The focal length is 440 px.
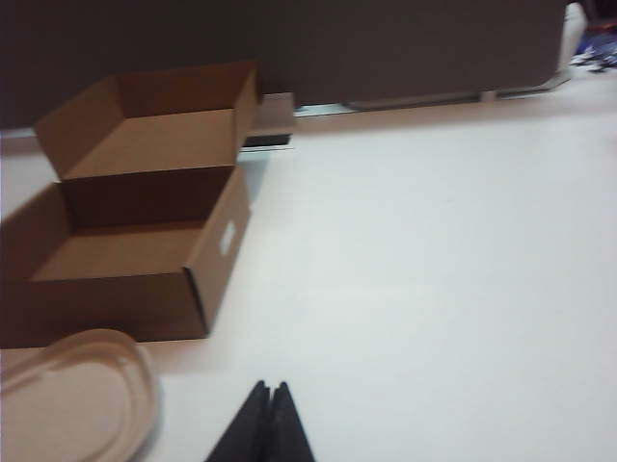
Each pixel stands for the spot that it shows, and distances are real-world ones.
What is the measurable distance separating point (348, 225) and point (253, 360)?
7.30 inches

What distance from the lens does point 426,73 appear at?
0.709 m

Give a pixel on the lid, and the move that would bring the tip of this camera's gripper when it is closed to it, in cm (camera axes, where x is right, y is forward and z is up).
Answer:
(72, 395), offset (-15.0, 19.4, -7.2)

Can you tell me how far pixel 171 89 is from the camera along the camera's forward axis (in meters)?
0.609

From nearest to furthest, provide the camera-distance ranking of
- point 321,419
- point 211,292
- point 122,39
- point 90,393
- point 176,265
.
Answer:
point 321,419 → point 90,393 → point 211,292 → point 176,265 → point 122,39

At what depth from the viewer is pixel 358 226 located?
0.438m

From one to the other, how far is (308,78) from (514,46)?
0.322 metres

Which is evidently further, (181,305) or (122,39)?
(122,39)

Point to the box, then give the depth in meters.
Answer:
(145, 232), 0.475 meters

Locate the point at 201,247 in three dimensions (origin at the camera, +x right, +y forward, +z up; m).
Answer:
(-0.082, 0.321, -0.013)

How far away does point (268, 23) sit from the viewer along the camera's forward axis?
685 mm

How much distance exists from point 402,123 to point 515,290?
1.359 ft

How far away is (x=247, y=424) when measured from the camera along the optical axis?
8.2 cm

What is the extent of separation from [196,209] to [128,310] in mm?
182

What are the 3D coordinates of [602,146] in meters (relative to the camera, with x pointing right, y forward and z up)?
(0.351, 0.537, 0.101)

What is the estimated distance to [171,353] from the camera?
1.041 ft

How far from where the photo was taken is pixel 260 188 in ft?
1.786

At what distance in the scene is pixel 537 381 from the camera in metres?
0.262
